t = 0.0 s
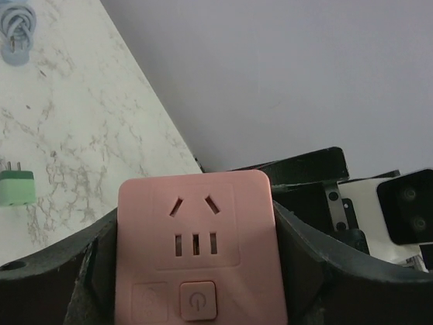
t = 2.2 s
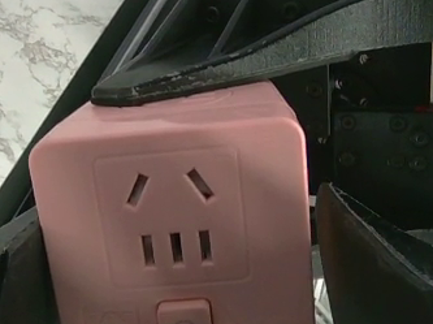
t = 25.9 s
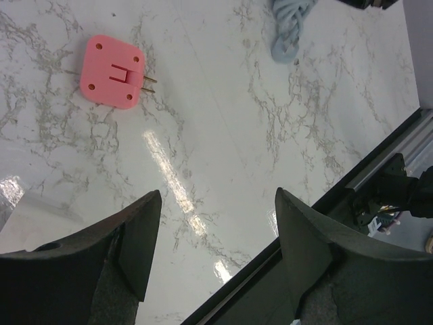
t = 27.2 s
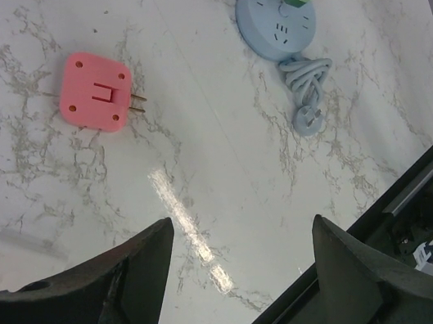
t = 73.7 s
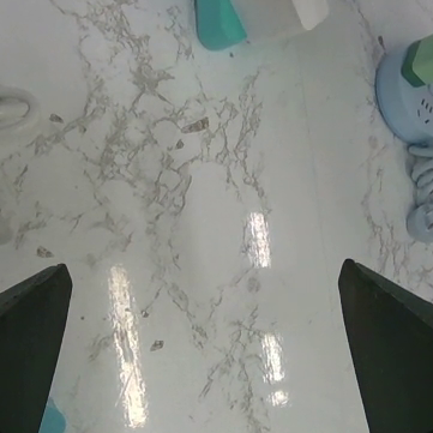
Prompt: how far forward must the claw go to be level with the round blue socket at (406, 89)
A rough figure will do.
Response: around 29 cm

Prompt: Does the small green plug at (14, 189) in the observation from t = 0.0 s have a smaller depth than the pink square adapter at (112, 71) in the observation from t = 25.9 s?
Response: no

